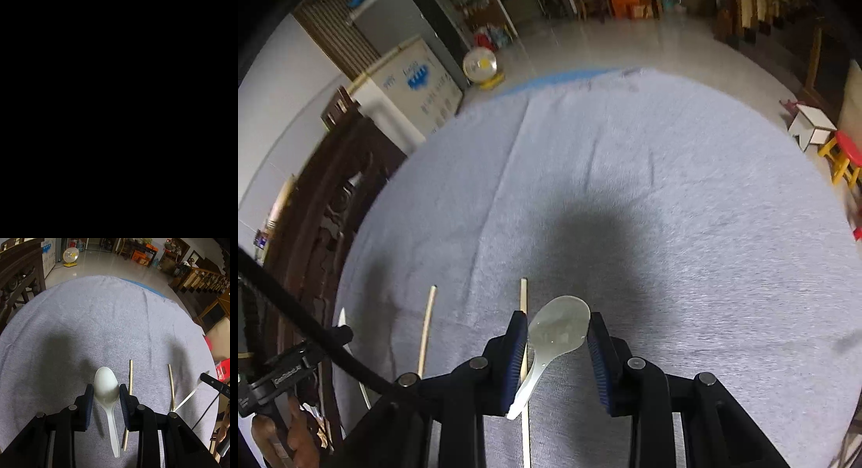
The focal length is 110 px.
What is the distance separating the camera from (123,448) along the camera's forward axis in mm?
153

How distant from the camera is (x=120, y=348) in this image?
244 millimetres

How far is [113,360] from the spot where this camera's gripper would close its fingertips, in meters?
0.103

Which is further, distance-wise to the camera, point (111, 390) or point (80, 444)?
point (80, 444)

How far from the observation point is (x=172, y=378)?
0.841 ft

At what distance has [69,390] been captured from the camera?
175mm

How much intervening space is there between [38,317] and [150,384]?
0.320m

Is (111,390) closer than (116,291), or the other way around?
(111,390)

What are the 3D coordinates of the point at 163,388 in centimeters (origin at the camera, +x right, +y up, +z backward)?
(11.8, -8.5, -23.4)

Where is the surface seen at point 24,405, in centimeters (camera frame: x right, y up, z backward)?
(-16.7, -9.7, -13.3)

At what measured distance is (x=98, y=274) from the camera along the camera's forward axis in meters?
1.531

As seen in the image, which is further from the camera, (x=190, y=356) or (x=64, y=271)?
(x=64, y=271)

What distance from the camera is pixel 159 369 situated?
254 millimetres

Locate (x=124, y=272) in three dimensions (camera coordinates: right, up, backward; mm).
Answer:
(256, 1740, -1867)

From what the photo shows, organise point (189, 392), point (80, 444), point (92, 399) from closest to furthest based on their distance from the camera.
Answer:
point (92, 399), point (80, 444), point (189, 392)

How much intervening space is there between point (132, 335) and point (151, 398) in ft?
0.519

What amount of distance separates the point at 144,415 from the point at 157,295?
20.39 inches

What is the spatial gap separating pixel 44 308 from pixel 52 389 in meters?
0.215

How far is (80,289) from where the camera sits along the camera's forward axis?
298mm

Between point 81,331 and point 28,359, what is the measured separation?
134mm

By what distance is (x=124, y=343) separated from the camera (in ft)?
0.829

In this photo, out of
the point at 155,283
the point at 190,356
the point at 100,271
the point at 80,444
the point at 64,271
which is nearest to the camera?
the point at 80,444

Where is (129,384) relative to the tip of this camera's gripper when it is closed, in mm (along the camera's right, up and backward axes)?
(43, -21, -84)

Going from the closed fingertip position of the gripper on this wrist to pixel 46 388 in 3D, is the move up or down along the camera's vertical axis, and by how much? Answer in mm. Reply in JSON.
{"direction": "down", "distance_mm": 22}

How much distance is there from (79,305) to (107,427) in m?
0.298

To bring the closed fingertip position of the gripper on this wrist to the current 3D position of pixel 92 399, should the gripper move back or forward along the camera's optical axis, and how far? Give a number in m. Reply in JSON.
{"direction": "back", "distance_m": 0.023}

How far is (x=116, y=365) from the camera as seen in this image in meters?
0.222
